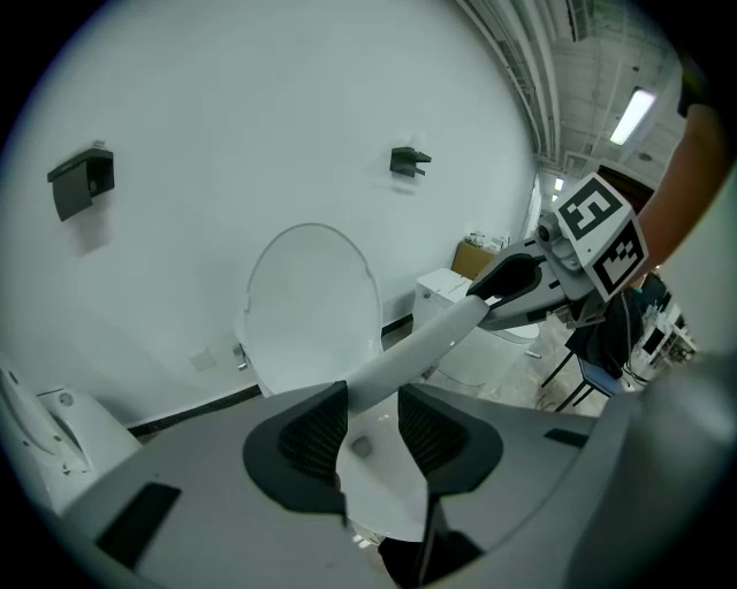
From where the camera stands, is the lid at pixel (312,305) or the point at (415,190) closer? It's the lid at pixel (312,305).
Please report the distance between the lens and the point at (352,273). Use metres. It's about 0.418 m away.
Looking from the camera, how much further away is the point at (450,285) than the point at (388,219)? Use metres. by 0.141 m
